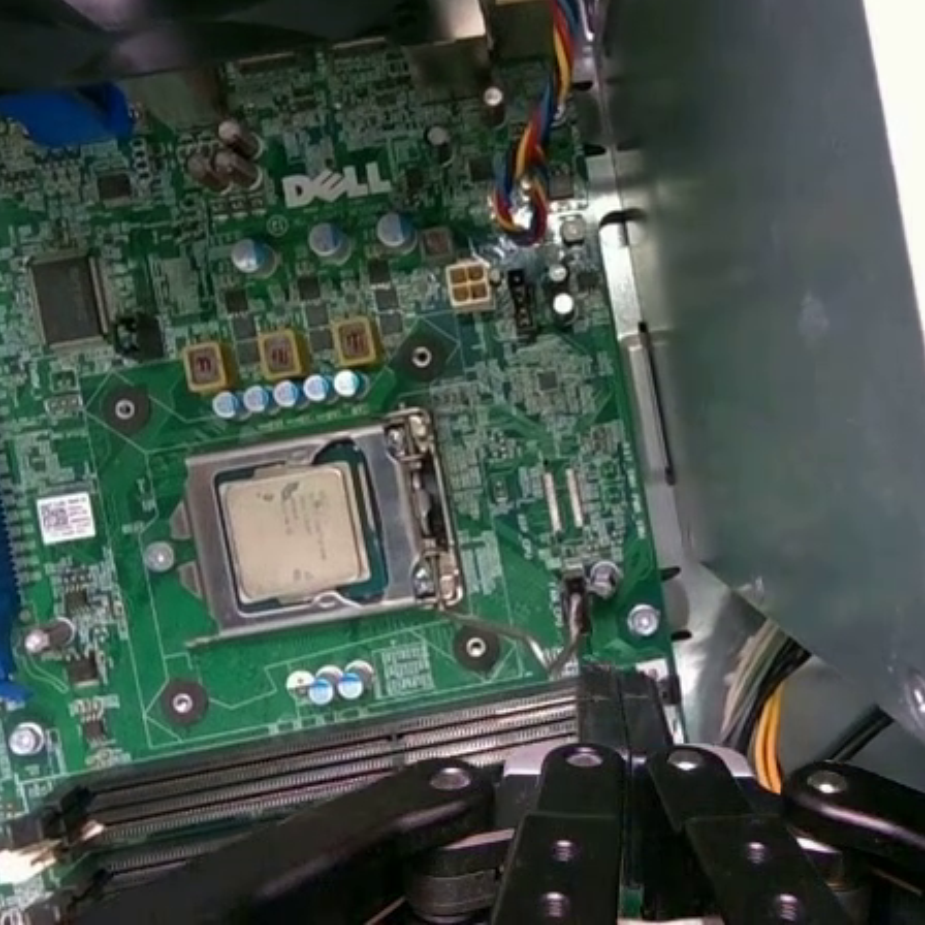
Would turning the camera to the left make the cpu drift toward the edge of the frame?
no

If a spotlight crossed the photo starting at the right edge, would it light the cpu before or after lighting the centre?
after

